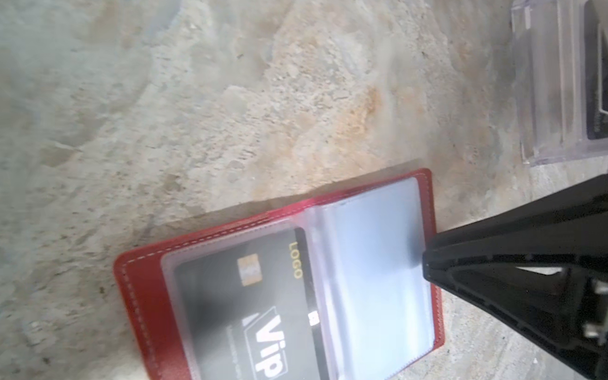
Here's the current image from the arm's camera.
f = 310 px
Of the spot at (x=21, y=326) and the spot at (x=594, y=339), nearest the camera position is the spot at (x=21, y=326).
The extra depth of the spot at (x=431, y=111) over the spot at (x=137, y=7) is 3in.
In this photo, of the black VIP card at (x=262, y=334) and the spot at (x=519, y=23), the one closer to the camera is the black VIP card at (x=262, y=334).
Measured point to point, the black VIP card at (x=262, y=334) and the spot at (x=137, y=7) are 5in apart.
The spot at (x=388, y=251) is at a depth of 7in.
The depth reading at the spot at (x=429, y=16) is 7in.
